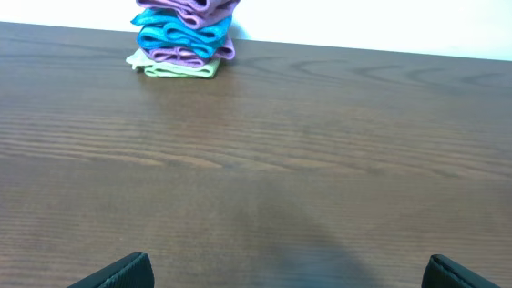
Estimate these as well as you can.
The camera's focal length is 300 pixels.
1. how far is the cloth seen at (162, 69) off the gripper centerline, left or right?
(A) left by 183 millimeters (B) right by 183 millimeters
(A)
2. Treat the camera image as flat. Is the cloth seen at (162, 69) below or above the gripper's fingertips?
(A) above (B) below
(A)
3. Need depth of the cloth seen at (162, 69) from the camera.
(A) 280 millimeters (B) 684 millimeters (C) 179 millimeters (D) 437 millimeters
(D)
